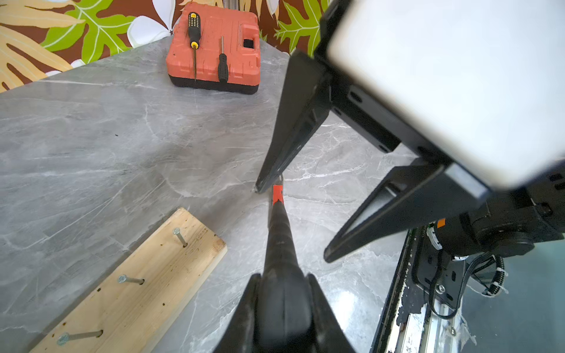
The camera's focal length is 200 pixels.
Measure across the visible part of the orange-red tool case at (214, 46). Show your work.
Real size ≈ 18.7 cm
Edge pixels: (171, 42), (259, 52)
Size in pixels = √((259 - 171)² + (52 - 42)²) = 89 px
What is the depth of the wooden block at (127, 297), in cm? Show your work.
Real size ≈ 8.5 cm
Edge pixels: (108, 276), (163, 334)
Size in pixels = √((163 - 108)² + (334 - 276)²) = 80 px
Distance from the camera = focal length × real size / size in pixels = 200 × 8.5 / 80 = 21.2 cm
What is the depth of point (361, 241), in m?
0.107
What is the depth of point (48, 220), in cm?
26.7
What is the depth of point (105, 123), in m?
0.359
